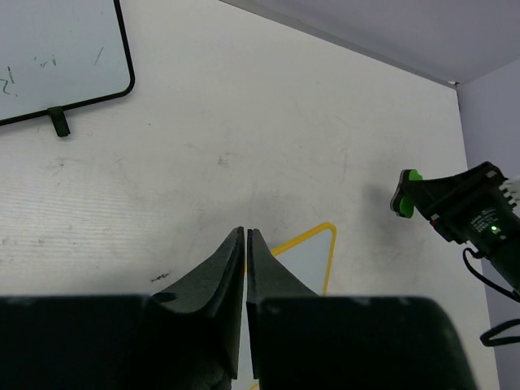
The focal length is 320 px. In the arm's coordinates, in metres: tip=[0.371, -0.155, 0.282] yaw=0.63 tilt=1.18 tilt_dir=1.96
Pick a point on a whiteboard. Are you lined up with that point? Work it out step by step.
Whiteboard: pixel (66, 54)
Spot straight below the gripper: (146, 257)
Error right in the image ≈ -0.106 m
Error up in the image ≈ 0.194 m
Image right, in the arm's axes = (cos(yaw), sin(yaw)) = (cos(0.63), sin(0.63)) = (0.808, 0.589)
Image up, in the arm's axes = (-sin(yaw), cos(yaw)) = (-0.589, 0.808)
Move = error right × image right + error up × image up = -0.106 × (0.808, 0.589) + 0.194 × (-0.589, 0.808) = (-0.200, 0.094) m
Target = tip + move = (0.371, -0.155) + (-0.200, 0.094) = (0.171, -0.061) m
Distance to move = √((-0.200)² + 0.094²) = 0.221 m
Lined up (within 0.02 m)? 0.221 ≥ 0.02, so no
